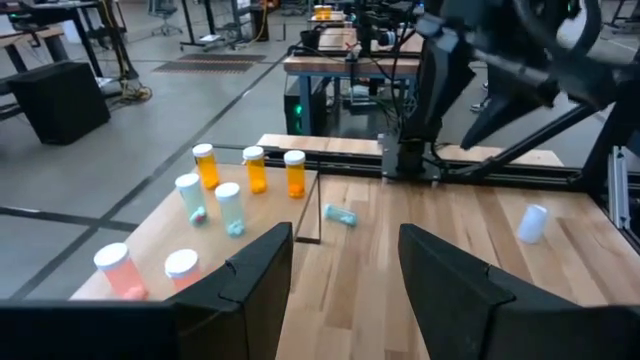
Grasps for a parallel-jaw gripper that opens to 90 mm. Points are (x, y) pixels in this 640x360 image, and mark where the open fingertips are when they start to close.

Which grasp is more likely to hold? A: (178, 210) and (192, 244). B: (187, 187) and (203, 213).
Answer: B

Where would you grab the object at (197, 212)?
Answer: [[169, 214], [215, 188]]

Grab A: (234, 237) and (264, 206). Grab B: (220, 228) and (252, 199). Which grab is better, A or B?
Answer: B

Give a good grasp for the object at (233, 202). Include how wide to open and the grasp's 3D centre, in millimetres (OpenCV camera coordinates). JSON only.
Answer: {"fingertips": [[210, 216], [252, 206]], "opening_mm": 48, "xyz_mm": [-103, 32, 370]}

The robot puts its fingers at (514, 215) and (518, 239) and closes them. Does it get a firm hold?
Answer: No

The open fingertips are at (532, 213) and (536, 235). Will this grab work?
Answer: Yes

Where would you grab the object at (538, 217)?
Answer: [[508, 219], [559, 228]]

